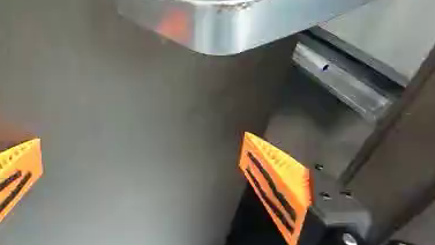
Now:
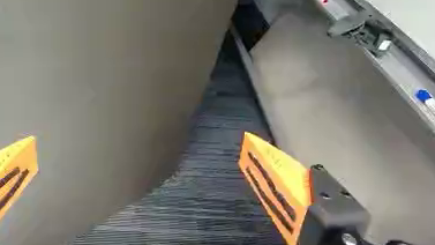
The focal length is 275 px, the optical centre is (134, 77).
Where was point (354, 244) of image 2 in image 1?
on the gripper
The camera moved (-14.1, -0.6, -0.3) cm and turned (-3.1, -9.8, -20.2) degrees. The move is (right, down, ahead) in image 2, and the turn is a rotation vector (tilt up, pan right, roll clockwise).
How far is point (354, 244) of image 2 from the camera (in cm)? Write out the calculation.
Match in image 1: it moves with the camera, so can't triangulate
Depth ≈ 10.2 cm
